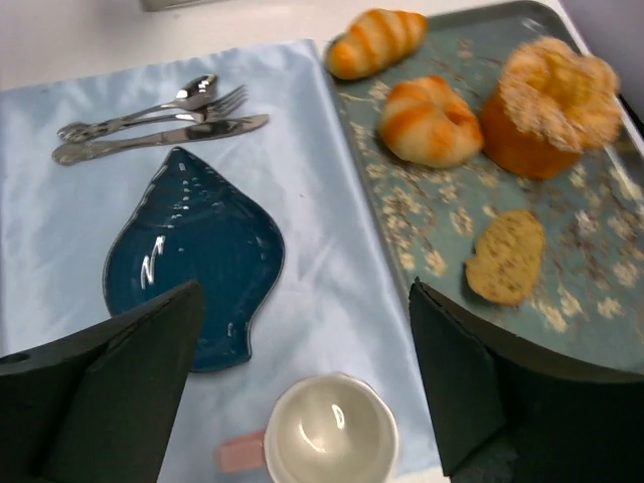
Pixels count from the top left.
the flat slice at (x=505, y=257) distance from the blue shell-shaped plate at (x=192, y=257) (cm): 29.4
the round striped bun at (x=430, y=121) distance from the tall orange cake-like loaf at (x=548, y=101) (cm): 11.2
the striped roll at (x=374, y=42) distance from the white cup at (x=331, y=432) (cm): 39.1
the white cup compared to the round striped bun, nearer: white cup
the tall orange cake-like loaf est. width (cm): 11.6
